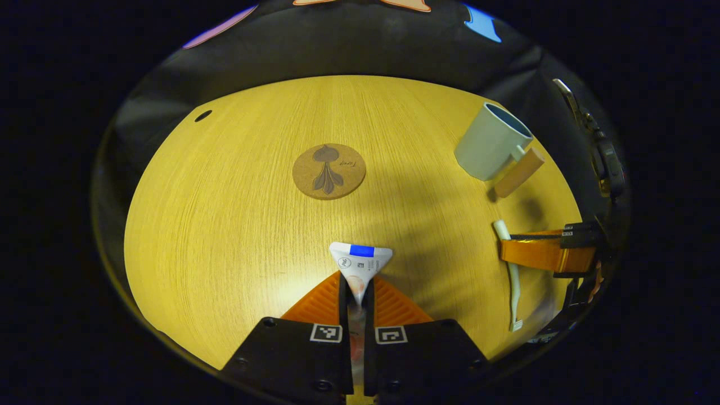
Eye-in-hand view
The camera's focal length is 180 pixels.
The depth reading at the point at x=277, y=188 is 0.185 m.
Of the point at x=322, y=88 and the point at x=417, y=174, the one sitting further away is the point at x=322, y=88.
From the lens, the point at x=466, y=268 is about 0.149 m away.
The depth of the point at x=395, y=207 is 0.180 m.
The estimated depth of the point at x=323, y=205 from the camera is 0.178 m.
